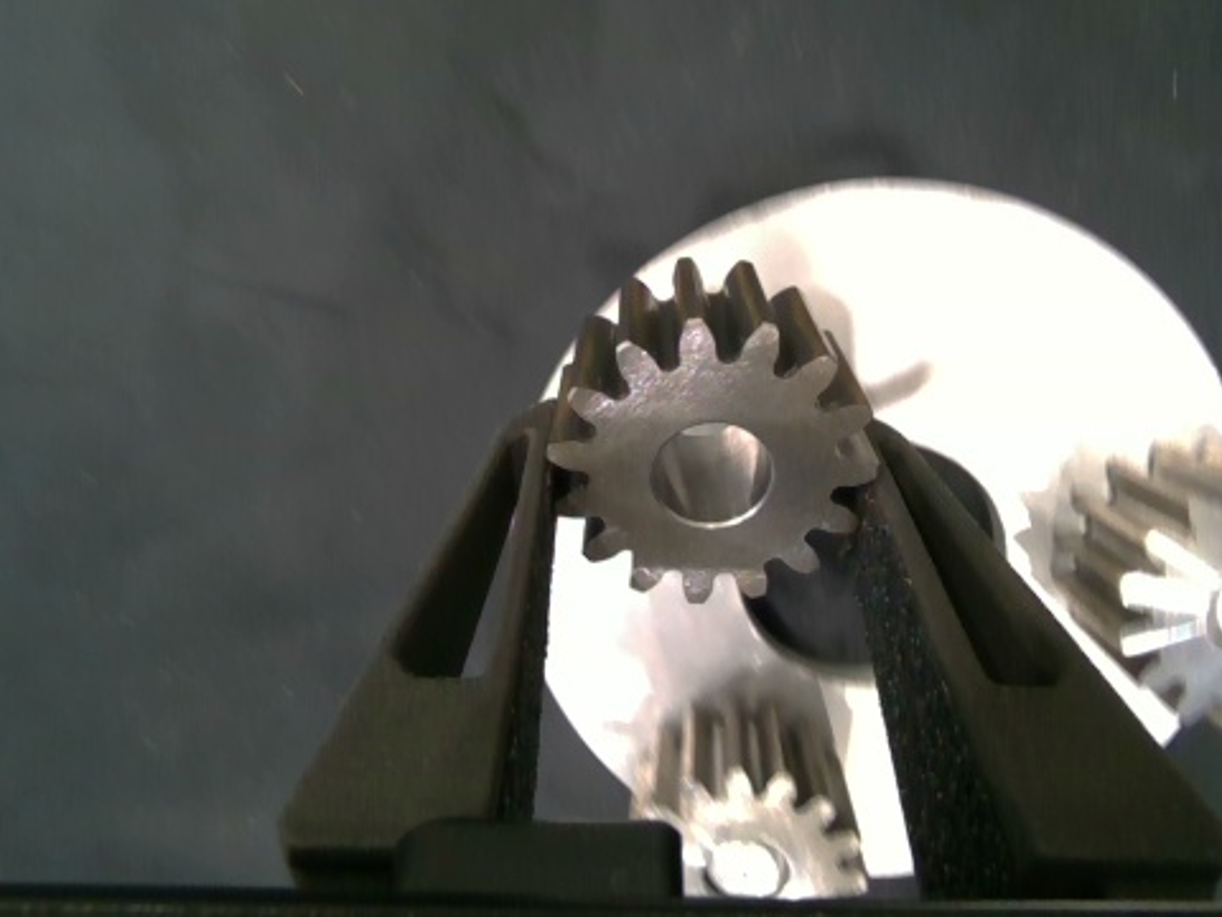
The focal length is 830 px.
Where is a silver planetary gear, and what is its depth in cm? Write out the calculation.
Pixel: (711, 411)
Edges: (563, 504), (845, 363)
Size in the image = √((845 − 563)² + (504 − 363)²) = 315 px
True size ≈ 3.9 cm
Depth = focal length × true size ÷ size in the image = 830 × 3.9 ÷ 315 = 10.3 cm
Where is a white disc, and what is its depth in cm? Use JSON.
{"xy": [1027, 355], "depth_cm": 14.8}
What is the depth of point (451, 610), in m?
0.09
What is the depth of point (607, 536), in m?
0.11
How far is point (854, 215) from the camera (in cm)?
14.6
